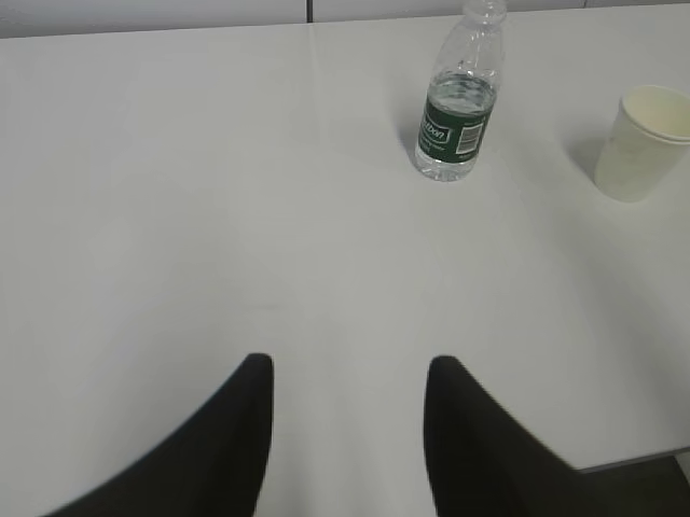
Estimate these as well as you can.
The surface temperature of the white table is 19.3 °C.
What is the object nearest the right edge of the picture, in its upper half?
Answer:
It is a plain, off-white cup.
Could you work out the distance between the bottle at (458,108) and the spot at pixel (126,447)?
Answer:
0.352 m
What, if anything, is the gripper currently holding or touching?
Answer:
Nothing; it is empty.
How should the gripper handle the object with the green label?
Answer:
It should grasp the object gently around its body and keep it upright, as the thin plastic may deform under pressure.
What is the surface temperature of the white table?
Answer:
19.3 °C
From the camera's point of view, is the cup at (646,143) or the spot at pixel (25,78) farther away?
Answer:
the spot at pixel (25,78)
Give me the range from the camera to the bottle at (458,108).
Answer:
0.441 m
